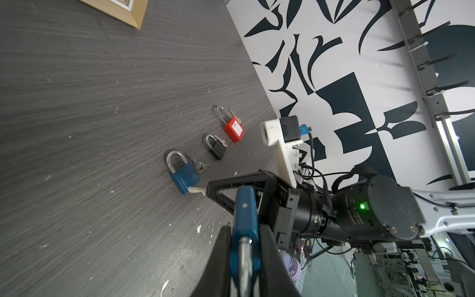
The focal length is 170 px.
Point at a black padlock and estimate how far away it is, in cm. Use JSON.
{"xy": [218, 147], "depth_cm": 34.2}
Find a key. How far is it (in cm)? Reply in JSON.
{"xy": [198, 165], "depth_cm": 30.2}
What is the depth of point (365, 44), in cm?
53.7
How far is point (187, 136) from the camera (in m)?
0.302
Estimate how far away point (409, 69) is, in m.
0.508
